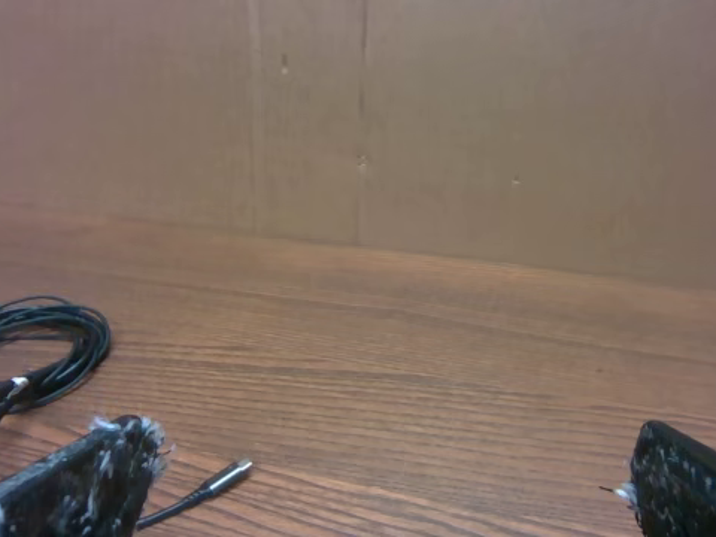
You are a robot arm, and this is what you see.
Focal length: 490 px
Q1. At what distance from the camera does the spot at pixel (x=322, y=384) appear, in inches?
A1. Maybe 15.7 inches.

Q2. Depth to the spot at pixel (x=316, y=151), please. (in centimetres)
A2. Around 61.9 centimetres.

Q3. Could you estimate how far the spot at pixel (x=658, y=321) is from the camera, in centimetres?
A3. 48.4 centimetres from the camera.

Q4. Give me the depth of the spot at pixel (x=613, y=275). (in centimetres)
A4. It's about 57.7 centimetres away.

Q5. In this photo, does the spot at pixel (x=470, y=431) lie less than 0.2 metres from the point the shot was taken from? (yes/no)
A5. No

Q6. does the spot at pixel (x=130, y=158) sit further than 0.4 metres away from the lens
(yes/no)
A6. Yes

